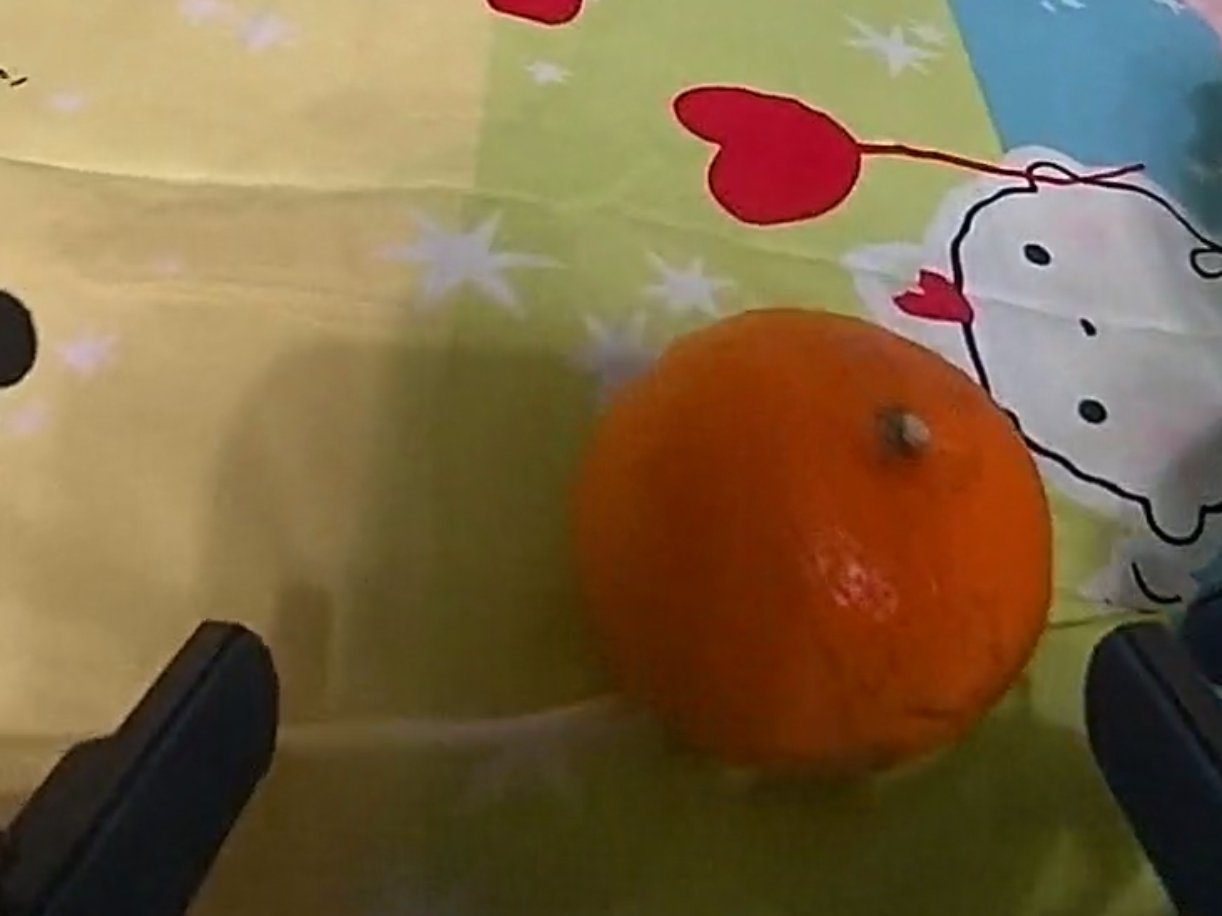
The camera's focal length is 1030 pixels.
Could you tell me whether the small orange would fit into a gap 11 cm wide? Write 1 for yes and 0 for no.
1
